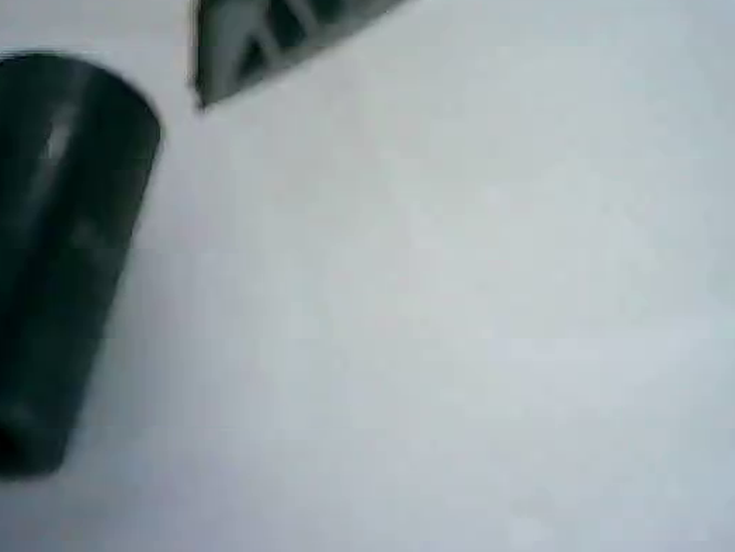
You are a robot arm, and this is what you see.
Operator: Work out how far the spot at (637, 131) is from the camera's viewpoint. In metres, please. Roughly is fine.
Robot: 0.15
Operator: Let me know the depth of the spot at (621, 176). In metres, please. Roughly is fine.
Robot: 0.16
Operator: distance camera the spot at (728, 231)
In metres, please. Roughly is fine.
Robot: 0.16
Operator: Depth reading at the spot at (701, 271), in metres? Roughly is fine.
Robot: 0.17
